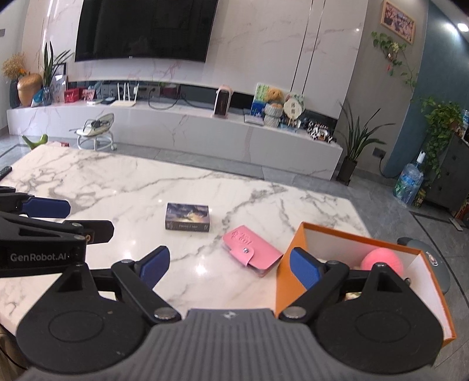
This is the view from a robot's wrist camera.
Operator: From the camera's view, which side of the pink card wallet should I push, right or left, to slide it toward the pink pompom?
Robot: Left.
Operator: Would shoving the pink pompom leftward bring it closer to the middle of the picture?
Robot: Yes.
